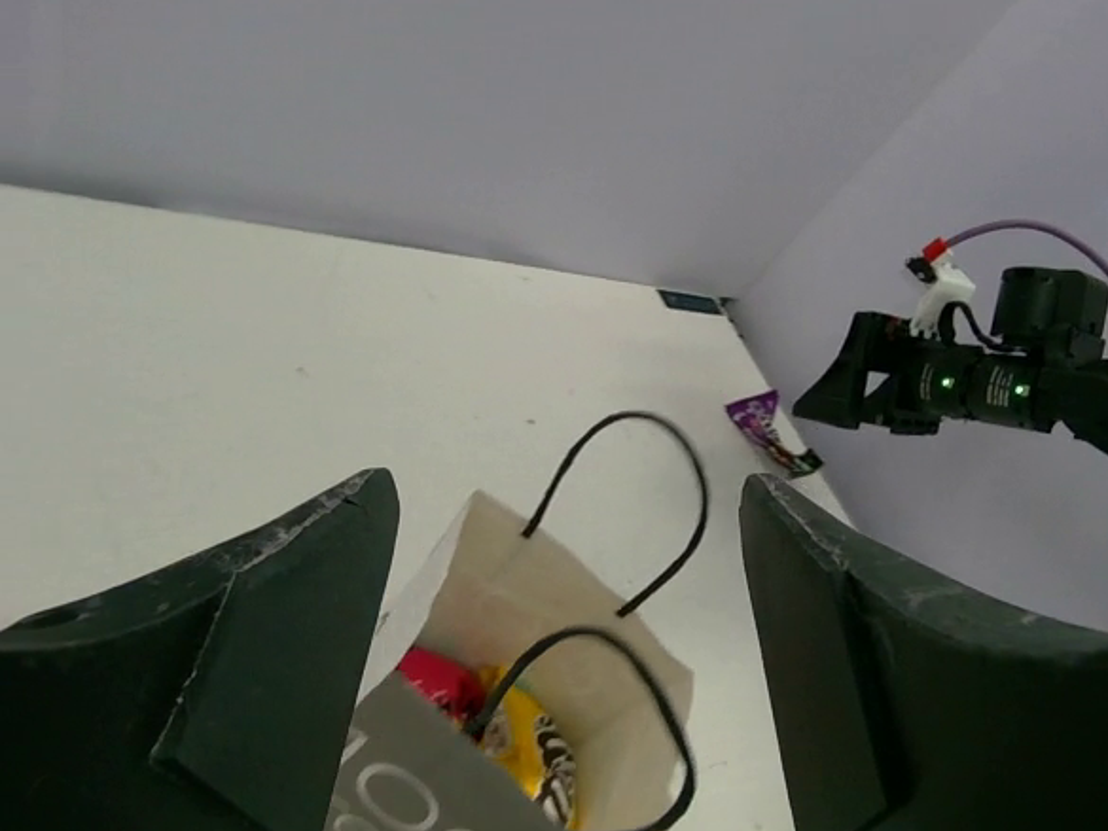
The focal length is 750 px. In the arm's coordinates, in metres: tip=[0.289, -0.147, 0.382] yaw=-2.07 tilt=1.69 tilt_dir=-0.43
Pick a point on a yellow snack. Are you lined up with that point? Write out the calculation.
Yellow snack: at (523, 742)
Where the gripper would land if it went straight down: below the picture
Error right in the picture ≈ 0.109 m
Error up in the picture ≈ 0.061 m
Picture right, in the arm's axes = (cos(yaw), sin(yaw)) = (cos(-2.07), sin(-2.07)) = (-0.479, -0.878)
Picture up, in the arm's axes = (-sin(yaw), cos(yaw)) = (0.878, -0.479)
Move = error right × picture right + error up × picture up = 0.109 × (-0.479, -0.878) + 0.061 × (0.878, -0.479) = (0.001, -0.125) m
Target = tip + move = (0.289, -0.147) + (0.001, -0.125) = (0.290, -0.272) m
Length of the move = √(0.001² + (-0.125)²) = 0.125 m
Lined up (within 0.02 m)? 0.125 ≥ 0.02, so no
